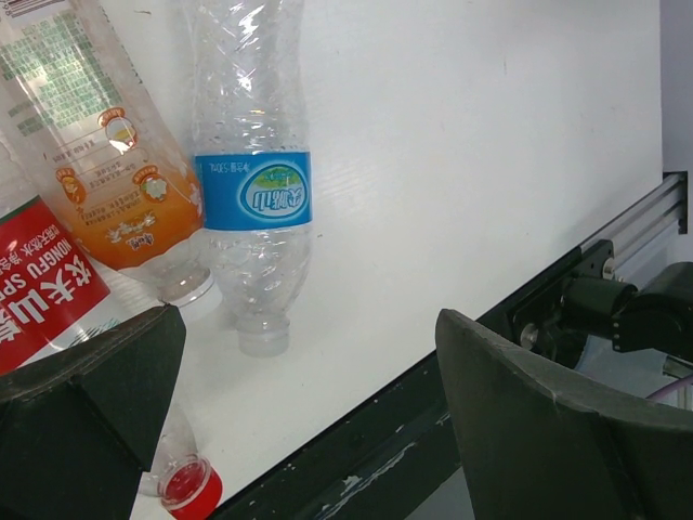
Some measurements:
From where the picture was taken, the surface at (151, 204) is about 201 millimeters away.
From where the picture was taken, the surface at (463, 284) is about 443 millimeters away.
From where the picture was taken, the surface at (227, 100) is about 249 millimeters away.
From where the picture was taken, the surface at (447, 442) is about 463 millimeters away.
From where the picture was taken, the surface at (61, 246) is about 196 millimeters away.
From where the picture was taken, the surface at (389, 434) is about 416 millimeters away.
